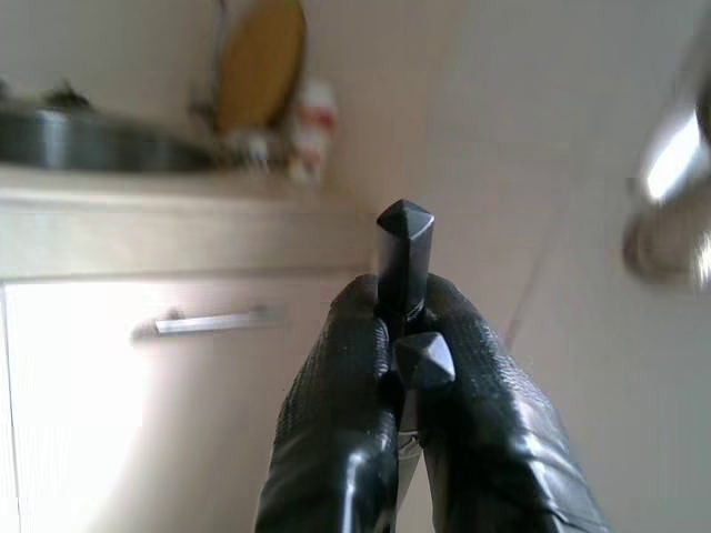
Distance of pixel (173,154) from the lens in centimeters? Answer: 80.9
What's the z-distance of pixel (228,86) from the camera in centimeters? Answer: 87.9
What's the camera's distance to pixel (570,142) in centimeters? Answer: 37.5
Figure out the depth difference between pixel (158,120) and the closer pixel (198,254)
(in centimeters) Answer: 40.3
